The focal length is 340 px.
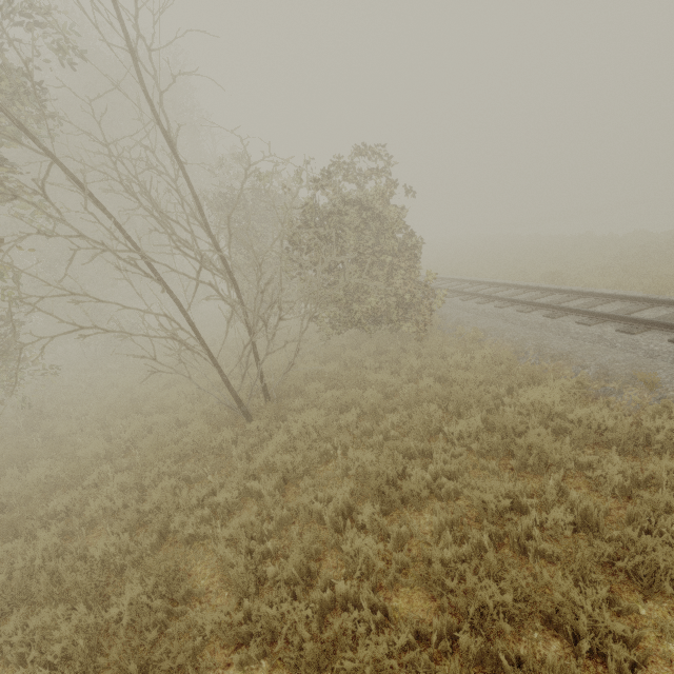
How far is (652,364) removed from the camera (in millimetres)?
6180

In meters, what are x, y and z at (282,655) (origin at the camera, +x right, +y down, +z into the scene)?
(-0.48, 2.84, 3.01)

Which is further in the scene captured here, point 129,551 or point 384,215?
point 384,215

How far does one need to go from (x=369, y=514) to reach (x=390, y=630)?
3.99 feet

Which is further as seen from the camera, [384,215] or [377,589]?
[384,215]

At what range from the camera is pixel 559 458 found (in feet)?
16.1

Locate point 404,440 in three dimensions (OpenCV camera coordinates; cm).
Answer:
(117, 179, 582)

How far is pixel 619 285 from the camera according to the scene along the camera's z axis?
11.2 metres

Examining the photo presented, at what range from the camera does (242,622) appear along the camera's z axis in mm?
3773

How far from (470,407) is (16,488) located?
8.42 meters

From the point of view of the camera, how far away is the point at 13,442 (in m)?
8.73

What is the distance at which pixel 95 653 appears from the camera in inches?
137

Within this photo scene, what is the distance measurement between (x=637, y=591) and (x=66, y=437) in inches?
463

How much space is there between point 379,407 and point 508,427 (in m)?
2.79

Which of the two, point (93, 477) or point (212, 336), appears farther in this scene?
point (212, 336)

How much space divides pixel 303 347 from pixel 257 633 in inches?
365

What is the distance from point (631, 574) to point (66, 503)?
320 inches

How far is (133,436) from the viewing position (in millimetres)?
7738

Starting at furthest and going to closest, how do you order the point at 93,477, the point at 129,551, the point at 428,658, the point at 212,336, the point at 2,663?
the point at 212,336
the point at 93,477
the point at 129,551
the point at 2,663
the point at 428,658

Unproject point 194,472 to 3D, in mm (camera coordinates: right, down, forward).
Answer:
(-2757, 2615, 6512)

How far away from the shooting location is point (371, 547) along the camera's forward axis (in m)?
3.84

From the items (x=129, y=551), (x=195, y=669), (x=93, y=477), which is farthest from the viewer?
(x=93, y=477)

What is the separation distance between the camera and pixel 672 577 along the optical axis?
118 inches
